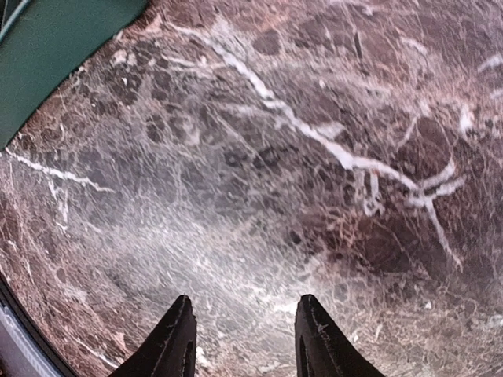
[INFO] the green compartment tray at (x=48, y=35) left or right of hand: left
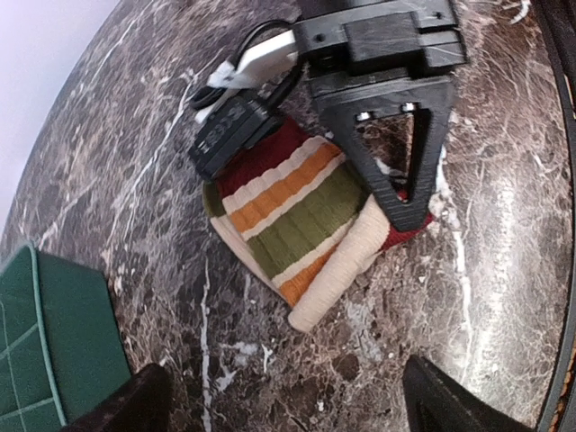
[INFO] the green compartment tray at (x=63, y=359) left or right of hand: left
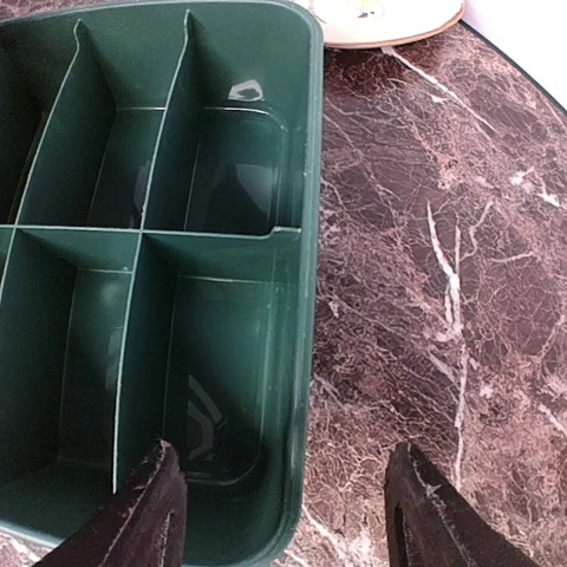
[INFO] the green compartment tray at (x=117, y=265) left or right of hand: left
